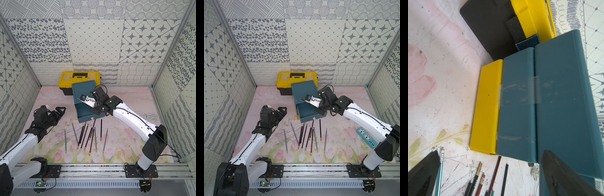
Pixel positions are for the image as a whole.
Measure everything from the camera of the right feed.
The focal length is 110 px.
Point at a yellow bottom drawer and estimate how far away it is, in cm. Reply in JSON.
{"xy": [486, 105], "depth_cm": 25.8}
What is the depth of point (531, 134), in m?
0.18
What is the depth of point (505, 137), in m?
0.20
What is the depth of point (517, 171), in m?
0.41
